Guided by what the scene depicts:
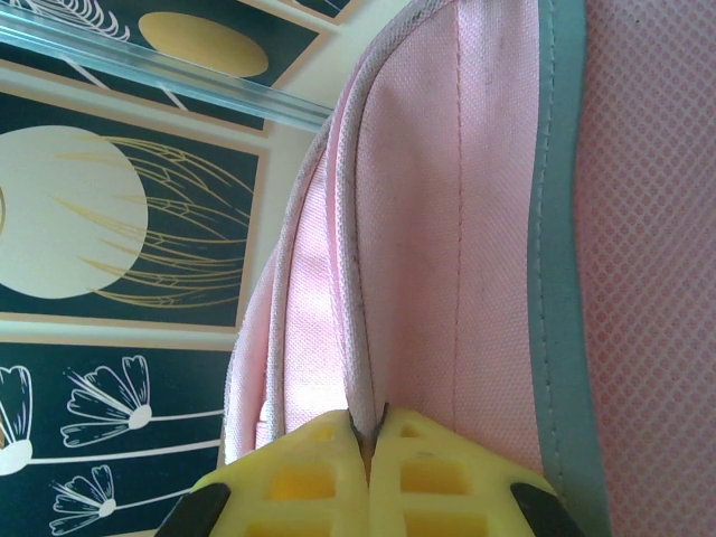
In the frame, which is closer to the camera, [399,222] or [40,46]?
[399,222]

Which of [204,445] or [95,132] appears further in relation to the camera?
[204,445]

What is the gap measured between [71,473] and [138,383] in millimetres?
161

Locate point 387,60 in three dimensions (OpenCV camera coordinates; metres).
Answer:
(0.007, -0.048, 0.099)

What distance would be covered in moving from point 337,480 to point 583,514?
0.127ft

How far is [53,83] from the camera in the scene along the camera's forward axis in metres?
0.635

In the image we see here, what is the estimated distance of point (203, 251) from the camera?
0.745 m

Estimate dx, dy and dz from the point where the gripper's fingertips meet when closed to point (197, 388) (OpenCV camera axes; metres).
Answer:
(-0.275, 0.162, 0.657)

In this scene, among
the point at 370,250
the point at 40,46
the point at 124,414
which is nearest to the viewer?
the point at 370,250

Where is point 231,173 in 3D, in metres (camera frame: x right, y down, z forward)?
(-0.217, -0.170, 0.757)

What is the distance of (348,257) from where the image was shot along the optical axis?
87mm

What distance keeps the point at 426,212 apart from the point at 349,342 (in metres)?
0.035

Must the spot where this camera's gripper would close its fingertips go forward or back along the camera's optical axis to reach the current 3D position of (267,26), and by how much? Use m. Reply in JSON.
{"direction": "forward", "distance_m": 0.460}

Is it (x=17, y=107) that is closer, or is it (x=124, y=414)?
(x=17, y=107)

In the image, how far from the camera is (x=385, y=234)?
0.093 metres

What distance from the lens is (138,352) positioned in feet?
2.322

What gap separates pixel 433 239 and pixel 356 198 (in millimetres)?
20

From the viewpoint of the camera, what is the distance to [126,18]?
580 mm

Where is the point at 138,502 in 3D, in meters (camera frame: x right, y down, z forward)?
(-0.361, 0.378, 0.719)

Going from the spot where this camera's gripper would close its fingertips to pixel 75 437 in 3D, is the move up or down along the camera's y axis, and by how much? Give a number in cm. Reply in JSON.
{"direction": "down", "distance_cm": 21.9}

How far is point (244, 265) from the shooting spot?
2.544 feet

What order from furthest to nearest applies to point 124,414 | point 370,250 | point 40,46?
point 124,414 → point 40,46 → point 370,250

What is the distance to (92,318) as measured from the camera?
676 millimetres

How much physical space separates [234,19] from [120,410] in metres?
0.600

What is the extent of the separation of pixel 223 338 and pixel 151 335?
0.375ft

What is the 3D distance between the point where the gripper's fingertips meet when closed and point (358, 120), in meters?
0.068

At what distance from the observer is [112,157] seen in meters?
0.676
